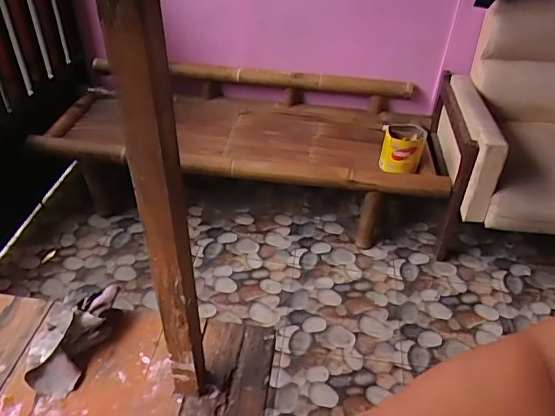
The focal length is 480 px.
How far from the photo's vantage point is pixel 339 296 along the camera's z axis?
6.035ft

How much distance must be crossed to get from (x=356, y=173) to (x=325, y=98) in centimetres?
61.9

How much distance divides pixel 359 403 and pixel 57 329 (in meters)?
1.044

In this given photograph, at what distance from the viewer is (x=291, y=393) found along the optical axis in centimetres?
152.5

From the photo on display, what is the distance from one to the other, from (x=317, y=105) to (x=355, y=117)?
0.199m

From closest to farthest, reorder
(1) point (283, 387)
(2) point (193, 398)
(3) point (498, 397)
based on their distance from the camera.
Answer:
1. (3) point (498, 397)
2. (2) point (193, 398)
3. (1) point (283, 387)

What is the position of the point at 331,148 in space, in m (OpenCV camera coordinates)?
(0.228, -0.251, 2.040)

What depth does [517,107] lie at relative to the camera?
1.985 metres

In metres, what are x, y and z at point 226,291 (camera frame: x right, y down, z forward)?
(-0.199, 0.329, 1.893)

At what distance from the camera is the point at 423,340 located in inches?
66.25

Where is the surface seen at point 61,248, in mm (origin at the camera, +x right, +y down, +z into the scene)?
(-906, 170, 1996)

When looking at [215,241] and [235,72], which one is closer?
[215,241]

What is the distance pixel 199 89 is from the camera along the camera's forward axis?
7.914 feet

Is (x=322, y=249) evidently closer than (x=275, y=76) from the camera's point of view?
Yes

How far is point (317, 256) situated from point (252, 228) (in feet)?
1.033

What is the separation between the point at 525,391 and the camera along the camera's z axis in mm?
366

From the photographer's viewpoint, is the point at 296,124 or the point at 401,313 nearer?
the point at 401,313

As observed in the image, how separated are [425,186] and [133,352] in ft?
4.504

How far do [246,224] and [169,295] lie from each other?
1.563 m

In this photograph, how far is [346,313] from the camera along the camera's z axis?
1771 millimetres

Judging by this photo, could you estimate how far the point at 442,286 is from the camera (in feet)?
6.214

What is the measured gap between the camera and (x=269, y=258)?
1.987 m

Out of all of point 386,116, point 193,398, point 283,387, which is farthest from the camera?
point 386,116
